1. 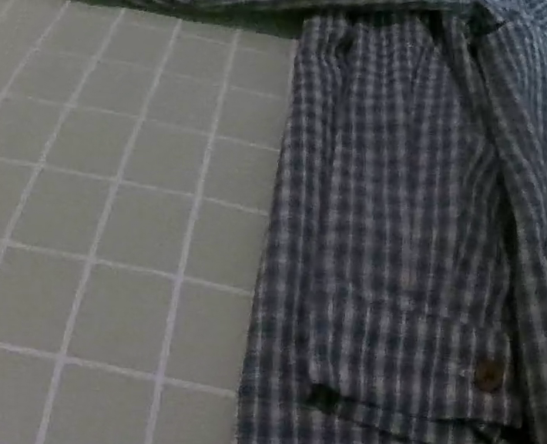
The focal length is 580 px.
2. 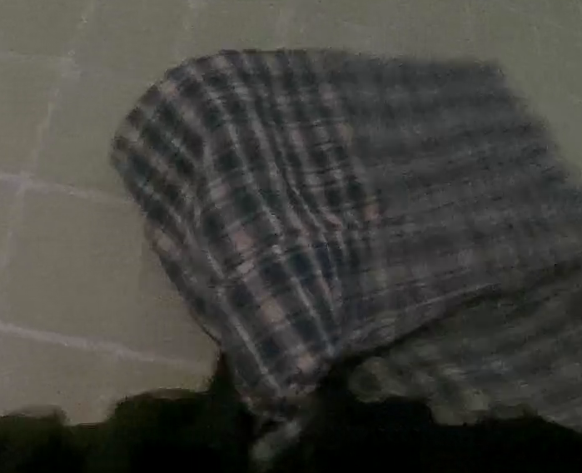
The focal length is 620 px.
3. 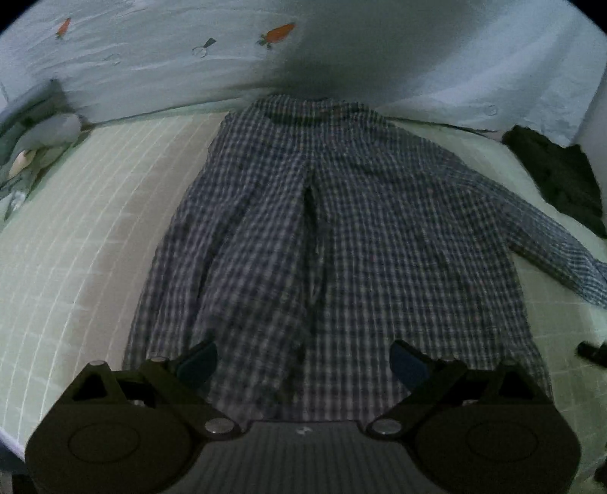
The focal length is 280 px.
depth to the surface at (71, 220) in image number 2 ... 17 centimeters
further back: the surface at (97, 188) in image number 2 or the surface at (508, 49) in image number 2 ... The surface at (508, 49) in image number 2
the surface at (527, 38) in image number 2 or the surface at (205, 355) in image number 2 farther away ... The surface at (527, 38) in image number 2
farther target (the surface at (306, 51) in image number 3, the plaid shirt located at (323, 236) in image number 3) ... The surface at (306, 51) in image number 3
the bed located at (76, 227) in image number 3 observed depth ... 30 centimeters
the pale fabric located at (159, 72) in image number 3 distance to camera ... 40 centimeters
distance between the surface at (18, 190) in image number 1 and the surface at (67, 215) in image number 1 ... 3 centimeters
